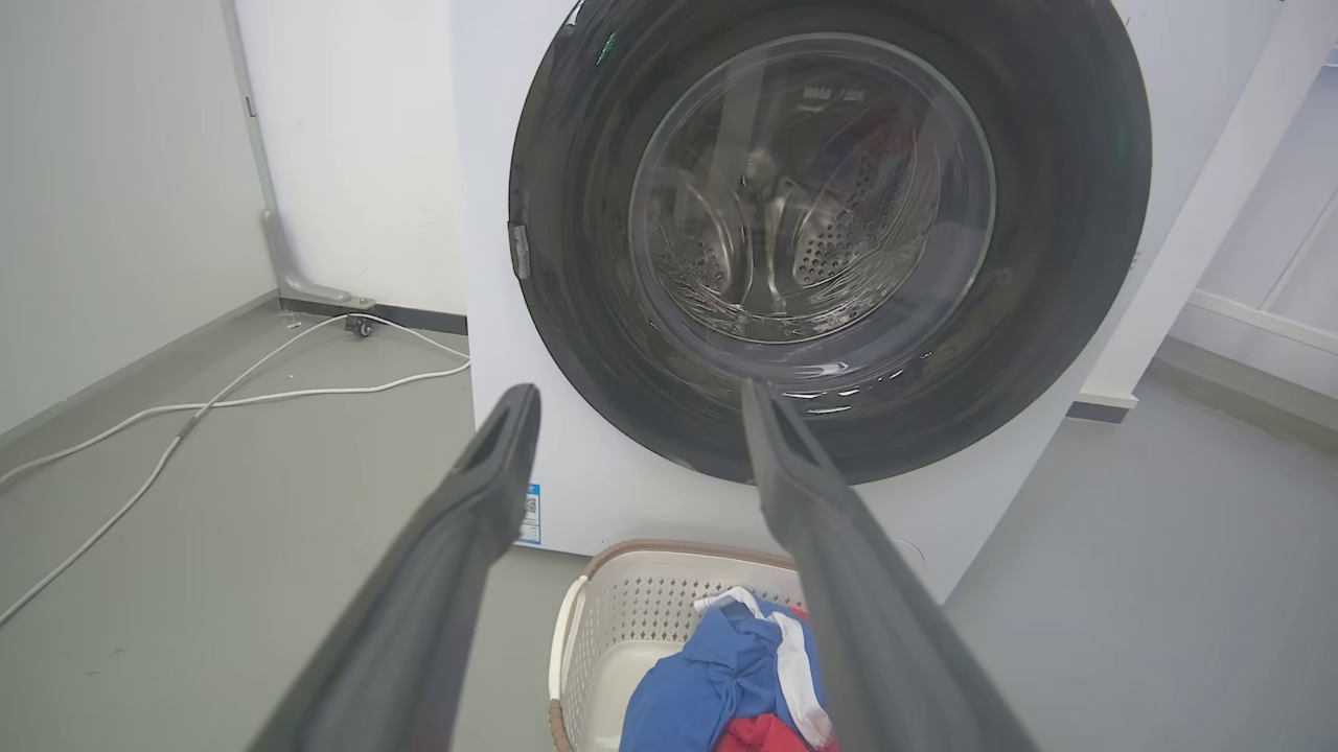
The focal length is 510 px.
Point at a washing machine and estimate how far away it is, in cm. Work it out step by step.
Position in the image: (806, 191)
Edge pixels: (468, 300), (1115, 300)
Span in the image = 1115 - 468 = 647 px
Actual span: about 55.9 cm
Distance from the camera = focal length * actual span / span in the image = 510 * 55.9 / 647 = 44.1 cm
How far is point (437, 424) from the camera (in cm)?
92.5
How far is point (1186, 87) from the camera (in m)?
0.359
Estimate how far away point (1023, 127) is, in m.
0.366
